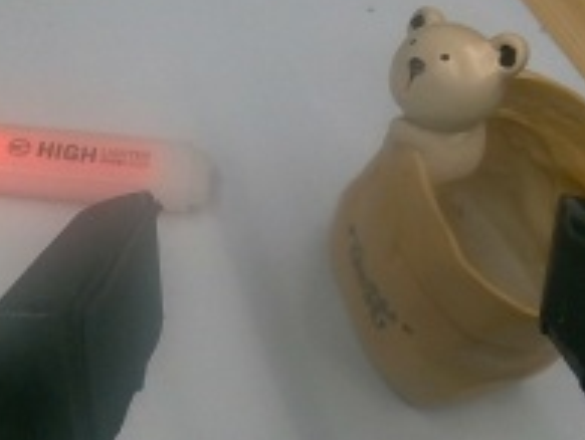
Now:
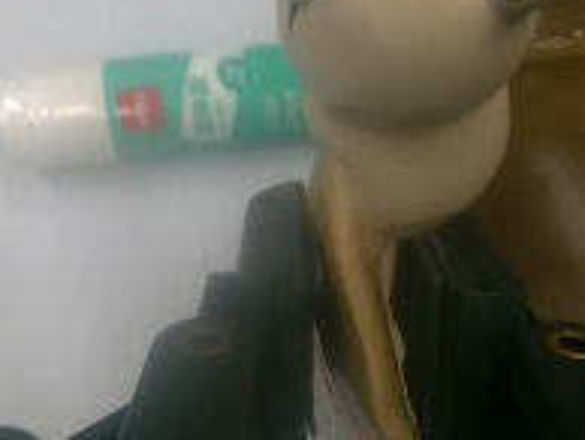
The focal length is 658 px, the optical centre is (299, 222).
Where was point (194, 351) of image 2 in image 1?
on the gripper
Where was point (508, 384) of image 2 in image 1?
on the gripper
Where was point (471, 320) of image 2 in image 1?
moved
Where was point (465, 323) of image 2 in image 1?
moved
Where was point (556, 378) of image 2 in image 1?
on the gripper
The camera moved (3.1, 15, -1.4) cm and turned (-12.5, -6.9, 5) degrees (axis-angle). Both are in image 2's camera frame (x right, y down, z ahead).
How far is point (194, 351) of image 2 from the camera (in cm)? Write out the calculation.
Same point in image 1: it moves with the camera, so can't triangulate
Depth by eye ≈ 7.1 cm
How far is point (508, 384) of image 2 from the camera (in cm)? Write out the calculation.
Same point in image 1: it moves with the camera, so can't triangulate
Depth by eye ≈ 7.0 cm
